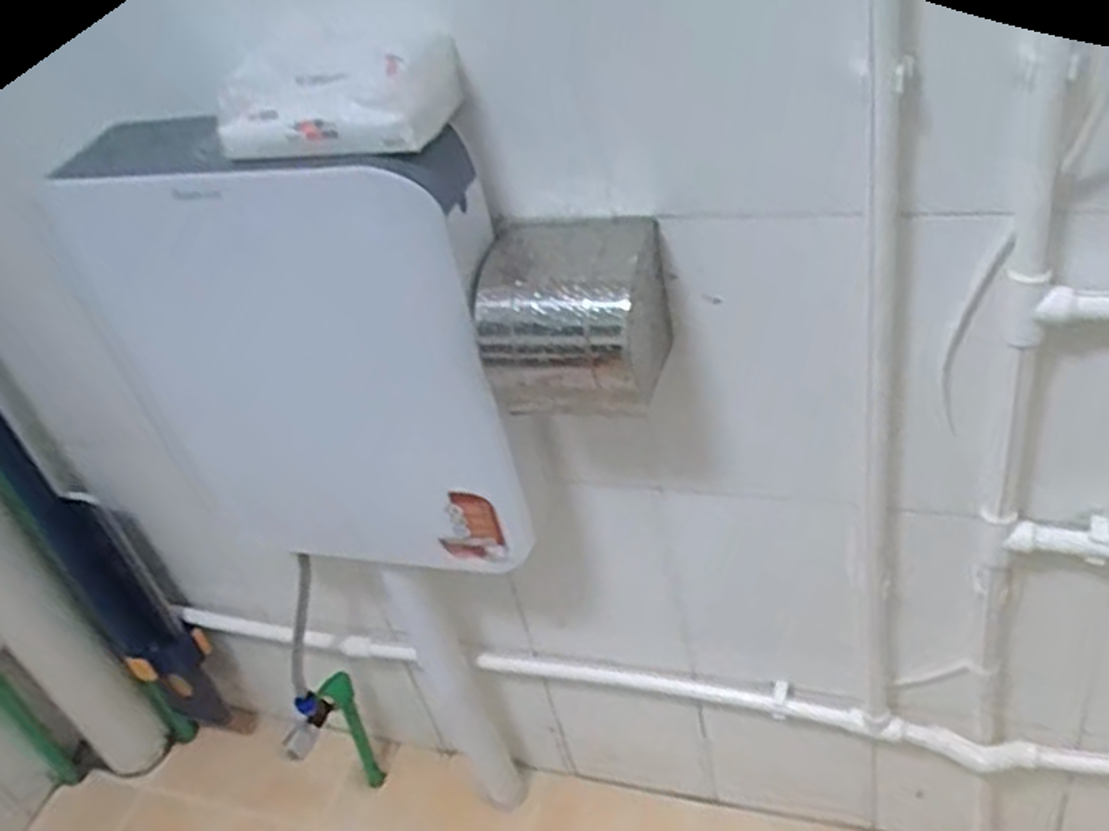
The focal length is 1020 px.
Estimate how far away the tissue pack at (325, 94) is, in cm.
74.5
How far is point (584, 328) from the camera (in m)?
0.76
